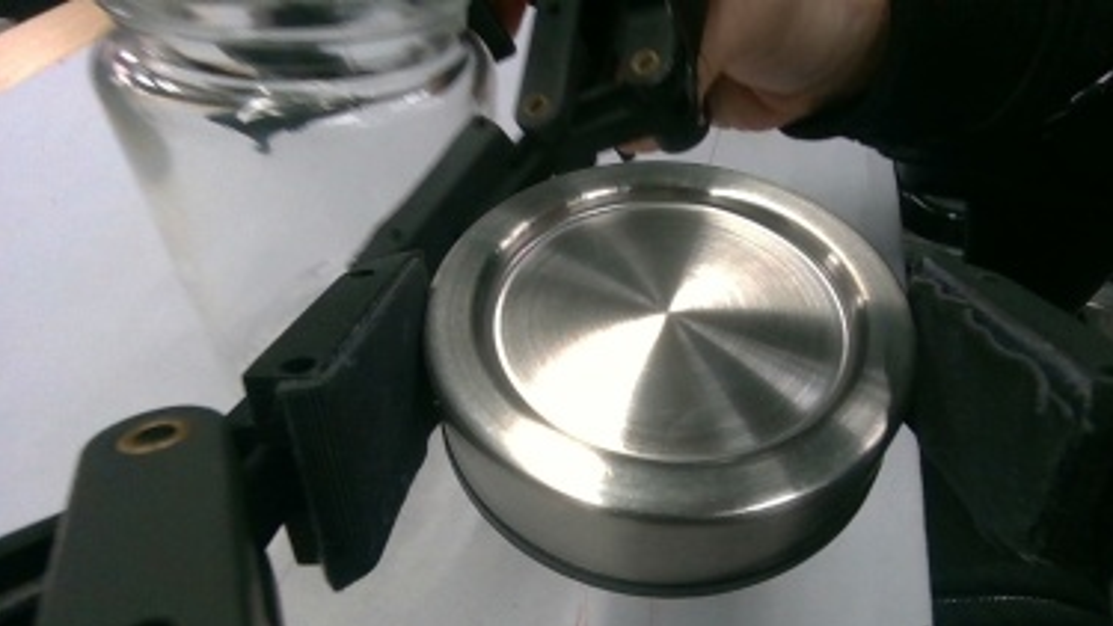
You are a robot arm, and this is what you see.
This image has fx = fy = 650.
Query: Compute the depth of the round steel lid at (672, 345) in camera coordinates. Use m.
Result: approx. 0.091 m
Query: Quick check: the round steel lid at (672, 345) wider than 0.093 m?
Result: no
